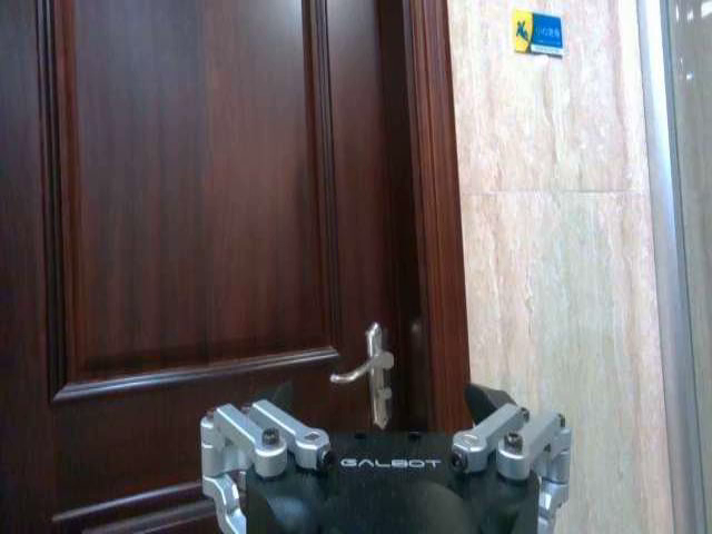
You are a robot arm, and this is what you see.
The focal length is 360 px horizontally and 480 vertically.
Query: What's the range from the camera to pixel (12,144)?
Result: 52 cm
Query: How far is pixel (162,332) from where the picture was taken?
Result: 58 cm
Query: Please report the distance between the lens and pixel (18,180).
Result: 53 cm
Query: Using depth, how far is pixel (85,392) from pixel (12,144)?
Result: 29 cm
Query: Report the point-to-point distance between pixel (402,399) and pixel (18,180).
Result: 66 cm
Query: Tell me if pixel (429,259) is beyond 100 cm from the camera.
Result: no
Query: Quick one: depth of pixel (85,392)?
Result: 53 cm
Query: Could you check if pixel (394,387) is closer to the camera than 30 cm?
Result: no
